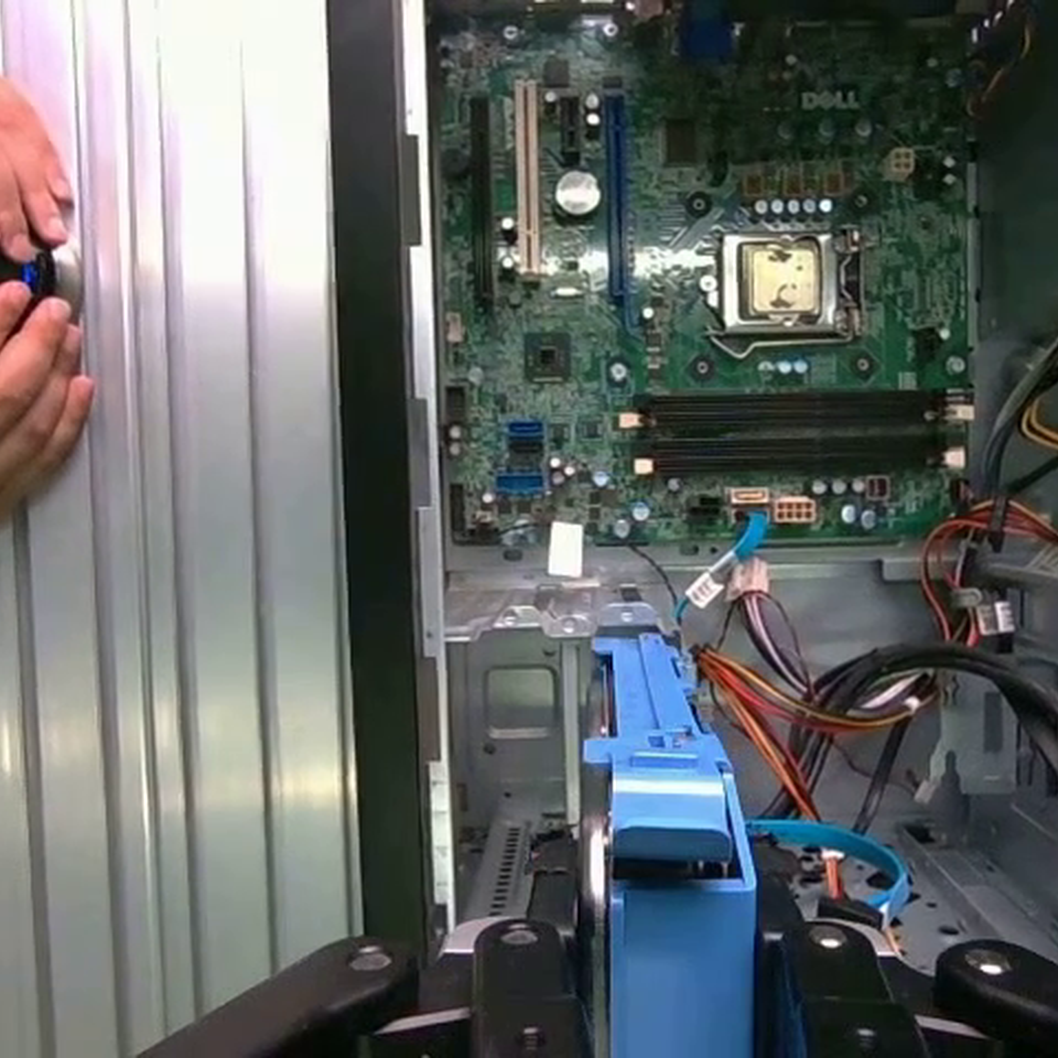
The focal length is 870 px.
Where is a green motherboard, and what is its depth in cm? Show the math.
Pixel: (706, 254)
Opposite edges: (703, 57), (707, 535)
Span in the image = sqrt((707 - 703)^2 + (535 - 57)^2) = 478 px
Physical span: about 21.9 cm
Distance = focal length * physical span / span in the image = 870 * 21.9 / 478 = 39.9 cm
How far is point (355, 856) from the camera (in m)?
0.433
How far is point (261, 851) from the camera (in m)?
0.431
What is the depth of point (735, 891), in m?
0.119
